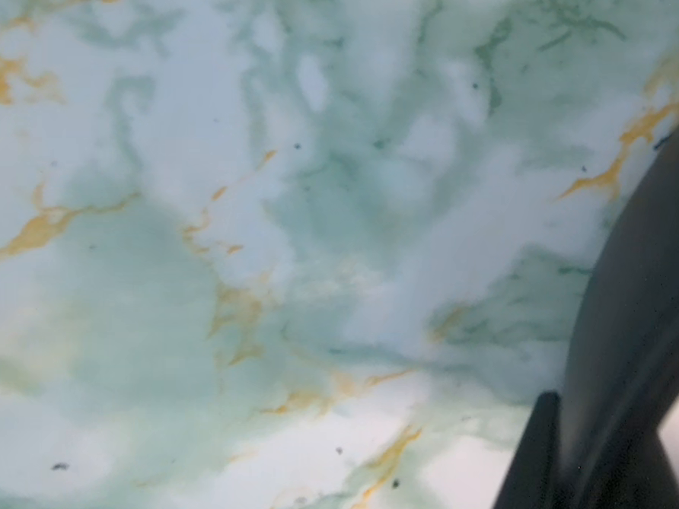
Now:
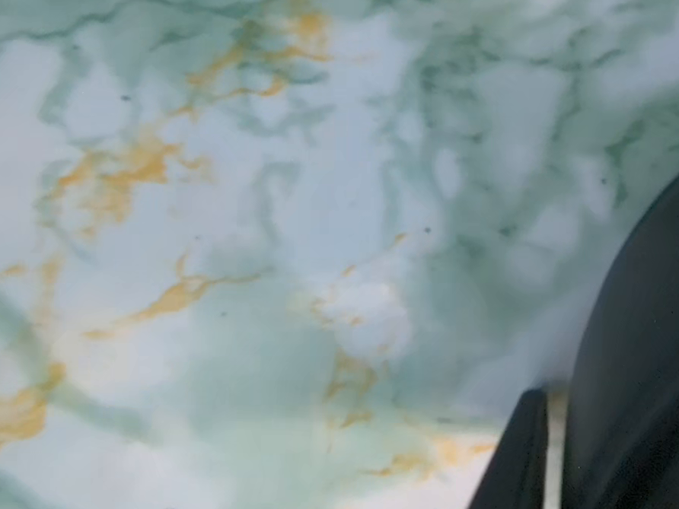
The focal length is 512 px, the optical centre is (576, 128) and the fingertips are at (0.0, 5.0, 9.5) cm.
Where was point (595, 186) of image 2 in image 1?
[467, 92]
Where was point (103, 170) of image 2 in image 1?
out of view
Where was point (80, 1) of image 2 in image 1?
out of view
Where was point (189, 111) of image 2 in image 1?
[27, 22]
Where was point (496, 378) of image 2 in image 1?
[385, 304]
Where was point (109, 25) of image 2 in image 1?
out of view
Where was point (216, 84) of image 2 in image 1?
out of view
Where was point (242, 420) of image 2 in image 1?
[125, 362]
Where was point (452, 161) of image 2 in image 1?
[316, 69]
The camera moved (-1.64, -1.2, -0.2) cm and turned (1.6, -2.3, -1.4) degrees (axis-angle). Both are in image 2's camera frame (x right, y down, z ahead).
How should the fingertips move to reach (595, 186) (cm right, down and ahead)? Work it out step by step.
Match in image 1: (467, 92)
Lens distortion: small
Corrected for the turn = (467, 92) rotated by (-1.6, 2.3, 1.4) degrees = (489, 104)
Shift in x = 489 − 595 = -106 px
Pixels from centre = 489 − 576 = -87 px
Depth = (focal length × move right − pixels from centre × move ahead) / shift = (512 × (-1.64) − (-87) × (-0.2)) / (-106) = (-839.68 − 17.4) / (-106) = -857.08 / (-106) = 8.1 cm
Right of the camera = (x − centre x) × depth / focal length = (595 − 576) × 8.1 / 512 = 0.3 cm
Down from the camera = (y − centre y) × depth / focal length = (186 − 128) × 8.1 / 512 = 0.9 cm
Offset = (right, down, depth) − fingertips = (0.3, 0.9, 8.1) − (0.0, 5.0, 9.5) = (0.3, -4.1, -1.4) cm
Between the fingers? no
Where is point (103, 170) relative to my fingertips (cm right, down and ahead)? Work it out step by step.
Match in image 1: out of view, so can't triangulate
Depth ≈ 8.5 cm
Right of the camera = (x − centre x) × depth / focal length = (103 − 576) × 8.5 / 512 = -7.9 cm
Down from the camera = (y − centre y) × depth / focal length = (170 − 128) × 8.5 / 512 = 0.7 cm
Offset = (right, down, depth) − fingertips = (-7.9, 0.7, 8.5) − (0.0, 5.0, 9.5) = (-7.9, -4.3, -1.0) cm
Between the fingers? no
